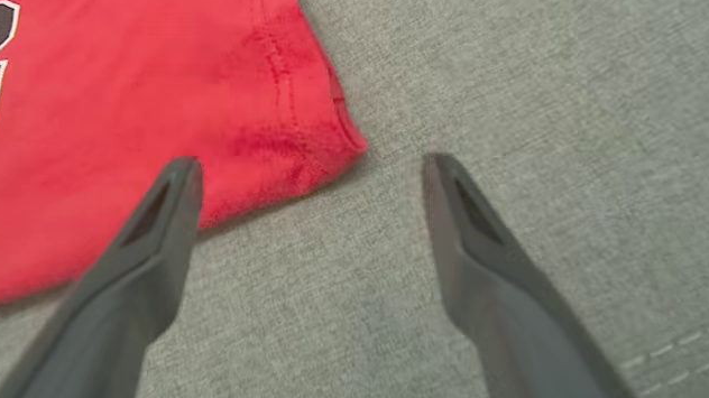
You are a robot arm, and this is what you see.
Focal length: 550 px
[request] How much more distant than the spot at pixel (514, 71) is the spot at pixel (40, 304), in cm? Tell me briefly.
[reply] Estimated 2.9 centimetres.
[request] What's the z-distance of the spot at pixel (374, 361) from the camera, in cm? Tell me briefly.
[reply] 14.5 centimetres or so.
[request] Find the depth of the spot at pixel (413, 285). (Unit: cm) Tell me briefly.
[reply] Roughly 14.4 centimetres.
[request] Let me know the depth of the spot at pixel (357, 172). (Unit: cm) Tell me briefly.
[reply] 15.4 centimetres.
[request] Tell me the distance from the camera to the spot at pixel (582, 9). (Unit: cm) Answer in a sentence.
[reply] The camera is 14.7 centimetres from the spot at pixel (582, 9).
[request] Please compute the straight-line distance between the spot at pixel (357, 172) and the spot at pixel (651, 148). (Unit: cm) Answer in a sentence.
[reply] They're about 7.1 centimetres apart.
